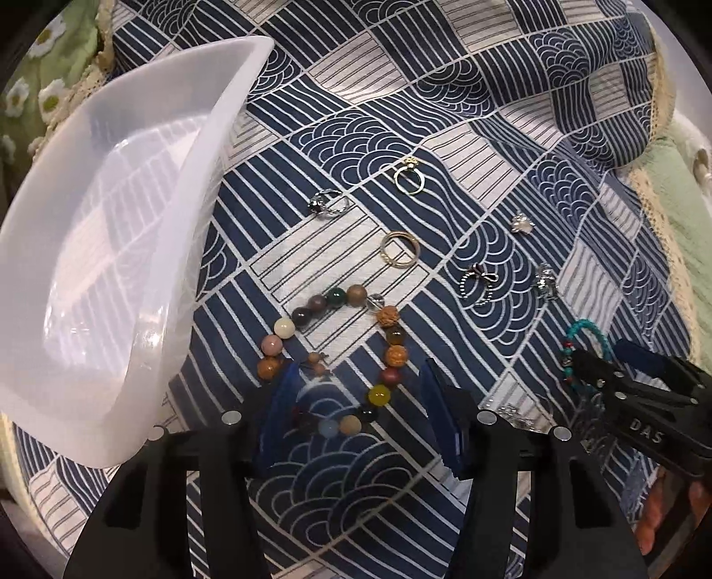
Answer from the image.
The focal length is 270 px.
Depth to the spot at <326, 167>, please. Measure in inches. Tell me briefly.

The depth of the spot at <326, 167> is 6.7in.

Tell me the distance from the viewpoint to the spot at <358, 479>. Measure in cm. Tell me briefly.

From the viewpoint of this photo, the spot at <358, 479> is 11.0cm away.

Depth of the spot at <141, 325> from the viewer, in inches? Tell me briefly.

The distance between the lens and the spot at <141, 325> is 2.4in.

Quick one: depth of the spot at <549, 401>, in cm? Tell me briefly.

Looking through the camera, the spot at <549, 401> is about 13.2cm away.

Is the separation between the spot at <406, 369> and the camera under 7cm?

no

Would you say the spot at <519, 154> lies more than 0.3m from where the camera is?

no

